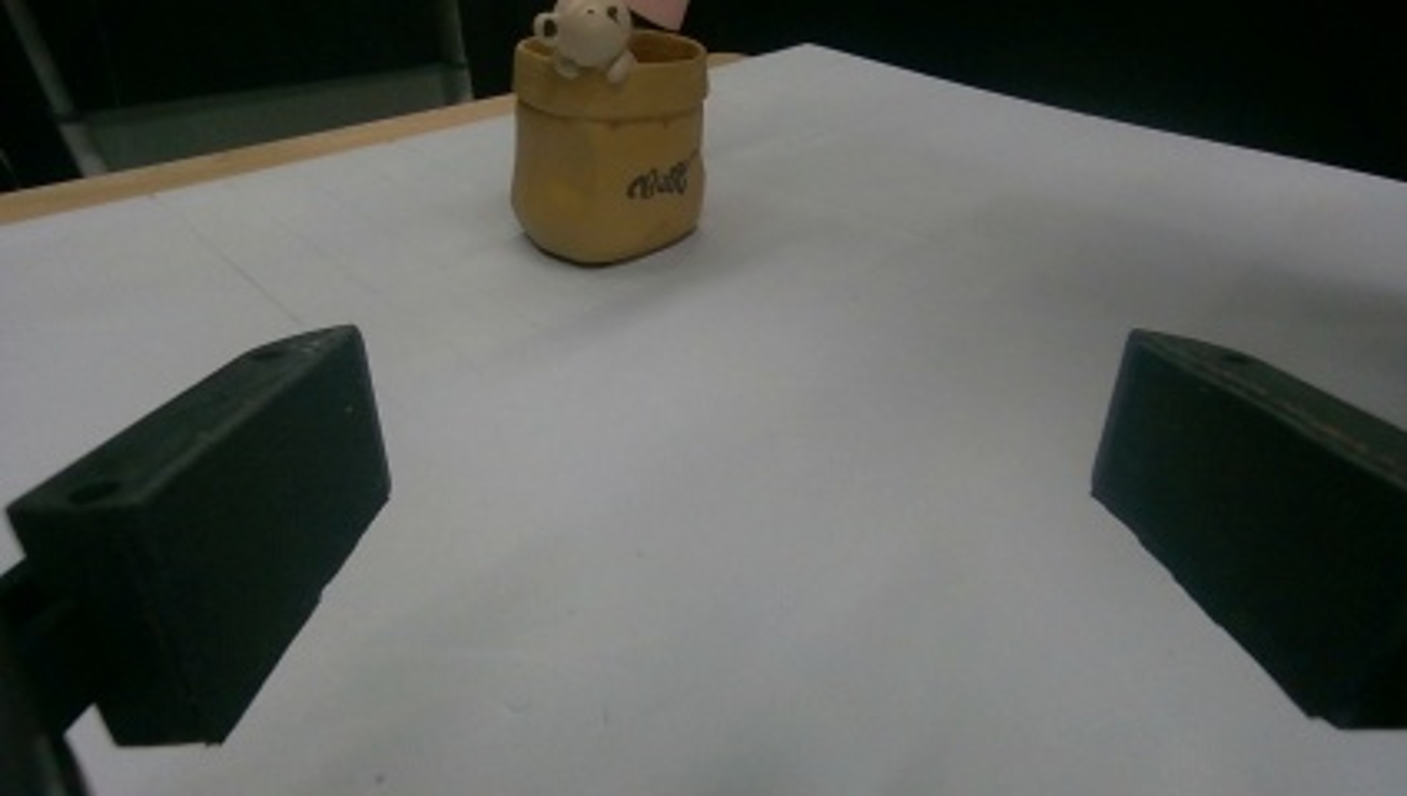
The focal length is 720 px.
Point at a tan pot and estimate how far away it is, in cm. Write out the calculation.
Location: (608, 164)
Opposite edges: (516, 147), (698, 147)
Span in the image = 698 - 516 = 182 px
Physical span ≈ 7.4 cm
Distance from the camera = focal length × physical span / span in the image = 720 × 7.4 / 182 = 29.3 cm
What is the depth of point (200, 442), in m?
0.062
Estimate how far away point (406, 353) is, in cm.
24.6
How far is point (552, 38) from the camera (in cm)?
24.6
